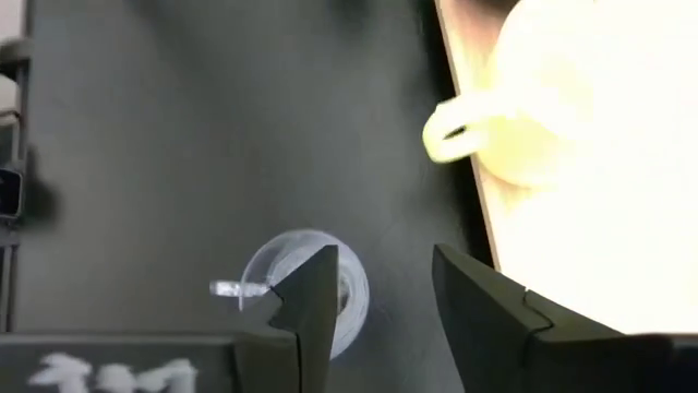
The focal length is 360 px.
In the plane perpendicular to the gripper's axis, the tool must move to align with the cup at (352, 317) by 0.4 inches left and 4.7 inches down.
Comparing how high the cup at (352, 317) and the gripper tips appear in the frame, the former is lower.
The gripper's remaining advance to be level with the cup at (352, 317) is 4.7 inches.
